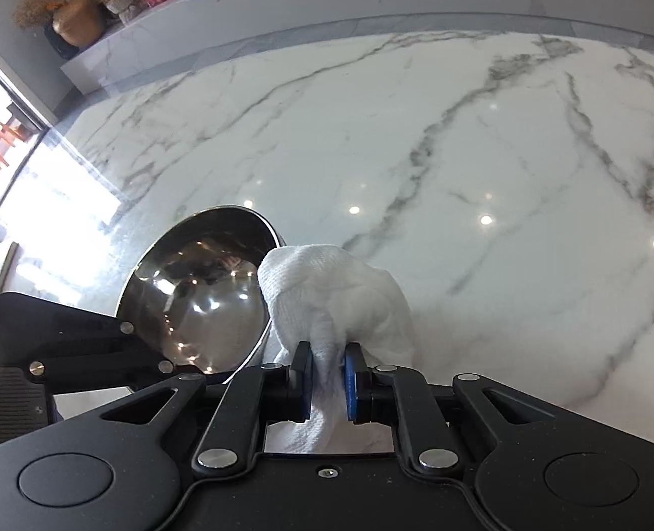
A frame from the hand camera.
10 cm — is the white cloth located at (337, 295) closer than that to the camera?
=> No.
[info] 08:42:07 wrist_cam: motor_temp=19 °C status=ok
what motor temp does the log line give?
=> 19 °C
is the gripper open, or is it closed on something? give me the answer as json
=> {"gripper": "closed on something"}
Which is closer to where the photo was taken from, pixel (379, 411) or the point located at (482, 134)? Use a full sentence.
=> Of the point located at (482, 134) and pixel (379, 411), the one nearer the lens is pixel (379, 411).
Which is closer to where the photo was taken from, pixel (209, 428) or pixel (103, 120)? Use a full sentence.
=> Measured from the camera, the closer of pixel (209, 428) and pixel (103, 120) is pixel (209, 428).
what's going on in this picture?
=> a black gripper is holding a white cloth next to a shiny metal bowl on a glossy white marble-look surface with grey veins.
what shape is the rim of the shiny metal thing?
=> its rim is round.
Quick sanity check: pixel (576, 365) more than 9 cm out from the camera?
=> Yes.
